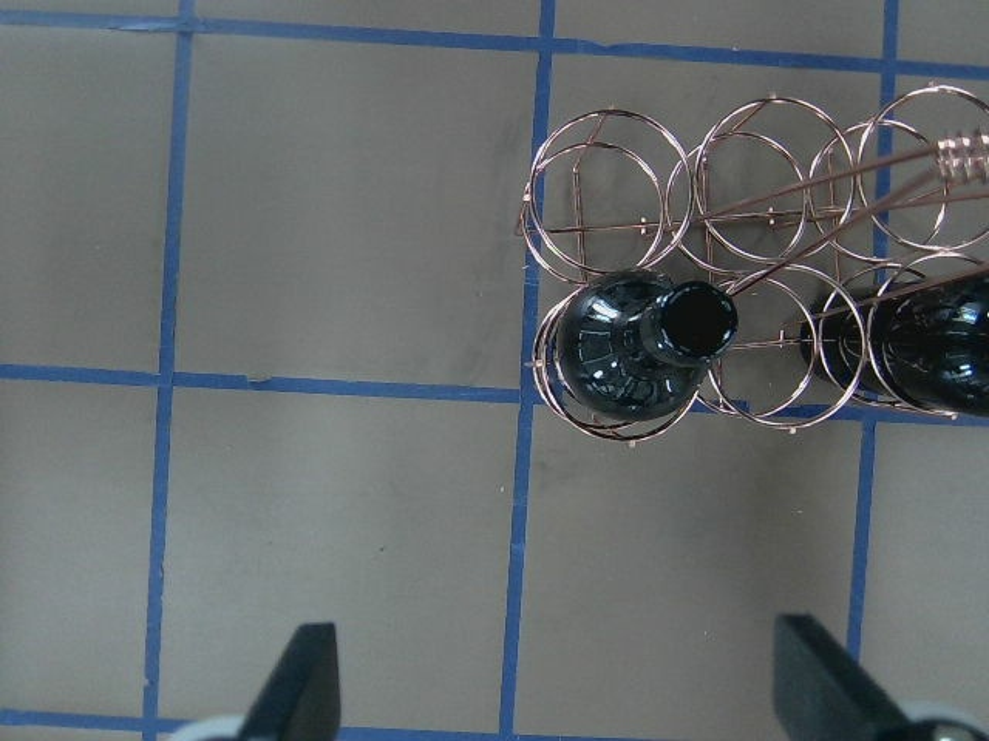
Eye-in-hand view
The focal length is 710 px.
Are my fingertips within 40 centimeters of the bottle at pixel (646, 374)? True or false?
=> True.
